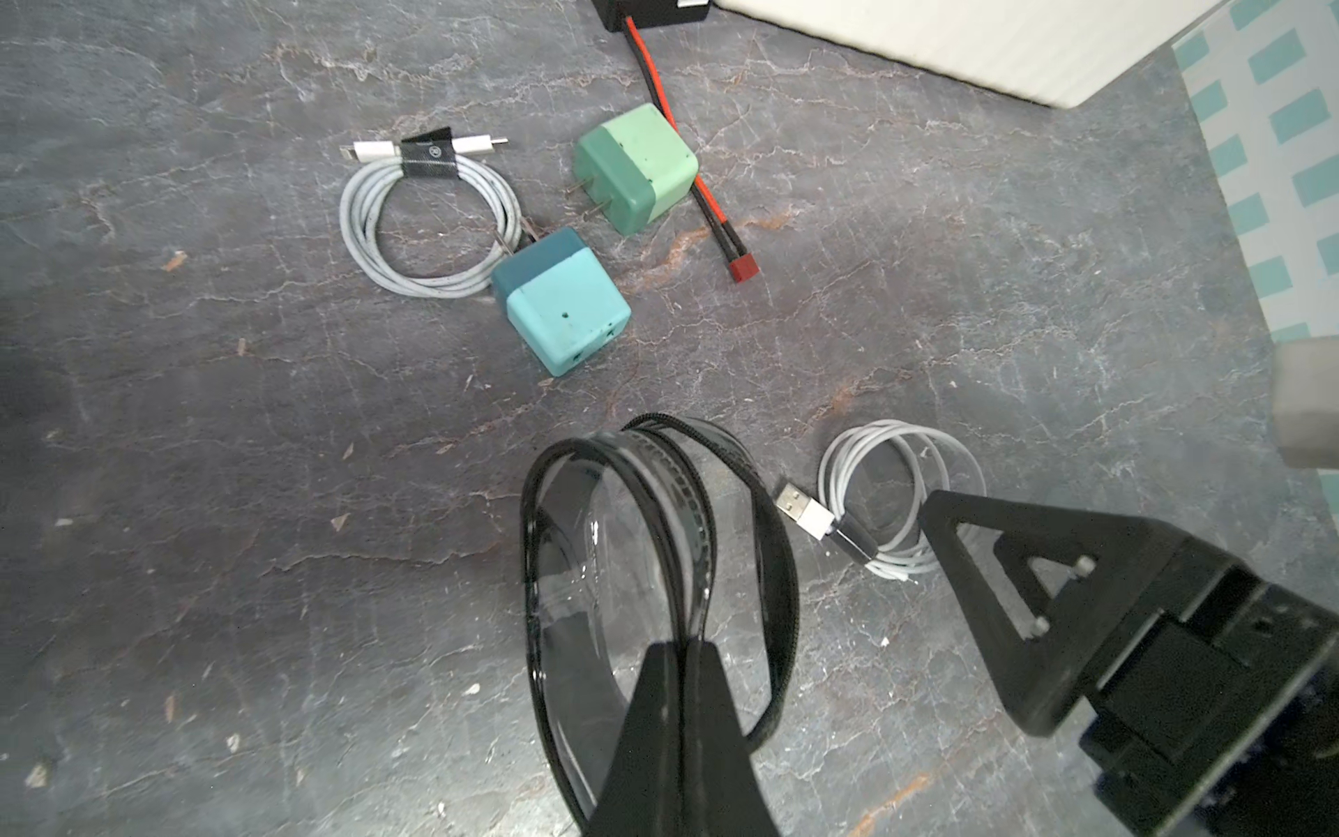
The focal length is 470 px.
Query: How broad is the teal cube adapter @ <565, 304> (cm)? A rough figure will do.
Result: 4 cm
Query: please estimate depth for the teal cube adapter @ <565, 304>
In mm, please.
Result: 190 mm
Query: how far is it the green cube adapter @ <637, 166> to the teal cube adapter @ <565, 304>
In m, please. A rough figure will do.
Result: 0.07 m
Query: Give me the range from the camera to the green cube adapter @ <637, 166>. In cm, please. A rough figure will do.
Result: 21 cm
